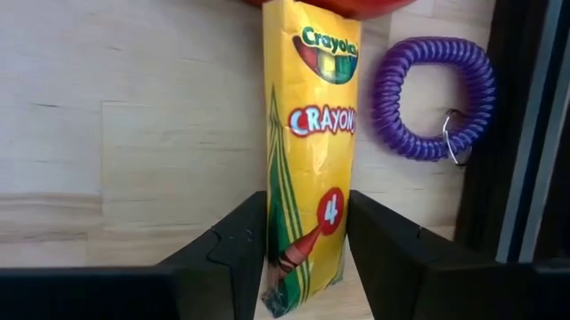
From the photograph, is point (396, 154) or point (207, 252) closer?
point (207, 252)

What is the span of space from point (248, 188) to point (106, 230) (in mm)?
53

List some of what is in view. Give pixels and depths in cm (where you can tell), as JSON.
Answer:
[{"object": "yellow crayon box", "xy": [306, 152], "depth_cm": 8.7}, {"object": "purple coil ring", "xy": [431, 98]}]

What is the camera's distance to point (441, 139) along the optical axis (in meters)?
0.124

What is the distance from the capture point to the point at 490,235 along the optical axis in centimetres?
12.6

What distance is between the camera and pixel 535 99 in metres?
0.116

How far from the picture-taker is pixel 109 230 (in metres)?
0.104

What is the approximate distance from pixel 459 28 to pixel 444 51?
1.7cm

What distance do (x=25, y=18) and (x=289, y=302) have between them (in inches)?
4.72

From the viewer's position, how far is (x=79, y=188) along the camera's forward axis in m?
0.099

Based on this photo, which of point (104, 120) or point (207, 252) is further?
point (104, 120)

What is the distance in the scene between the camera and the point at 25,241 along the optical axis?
98 millimetres

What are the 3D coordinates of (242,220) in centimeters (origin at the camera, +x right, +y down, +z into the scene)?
(-1.1, 1.7, 7.9)

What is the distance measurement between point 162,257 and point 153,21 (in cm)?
8.5

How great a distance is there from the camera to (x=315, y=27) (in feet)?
0.277

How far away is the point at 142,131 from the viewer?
0.333 ft

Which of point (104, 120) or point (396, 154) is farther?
point (396, 154)

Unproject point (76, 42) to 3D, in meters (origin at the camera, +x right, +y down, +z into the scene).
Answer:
(-0.067, -0.037, 0.092)
